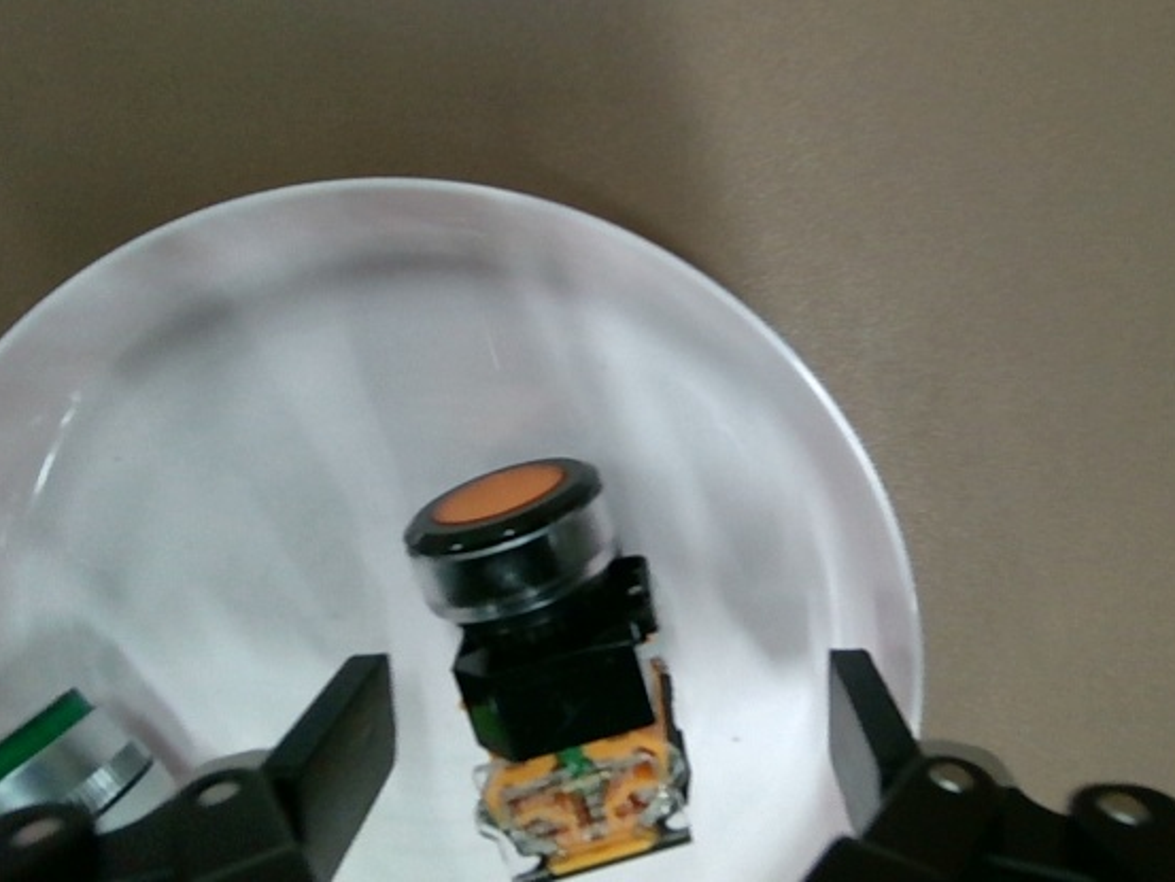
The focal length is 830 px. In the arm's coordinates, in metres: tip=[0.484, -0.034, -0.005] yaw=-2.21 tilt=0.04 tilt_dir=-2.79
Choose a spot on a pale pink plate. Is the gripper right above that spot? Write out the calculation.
Pale pink plate: pixel (680, 396)
Spot straight below the gripper: (609, 674)
Error right in the image: about 0.015 m
Error up in the image: about 0.056 m
Image right, in the arm's axes = (cos(yaw), sin(yaw)) = (cos(-2.21), sin(-2.21)) = (-0.597, -0.803)
Image up, in the arm's axes = (-sin(yaw), cos(yaw)) = (0.803, -0.597)
Move = error right * image right + error up * image up = 0.015 * (-0.597, -0.803) + 0.056 * (0.803, -0.597) = (0.036, -0.045) m
New position = tip + move = (0.484, -0.034) + (0.036, -0.045) = (0.520, -0.079) m
Distance to move = sqrt(0.036^2 + (-0.045)^2) = 0.058 m
Lined up (within 0.02 m)? 0.058 >= 0.02, so no
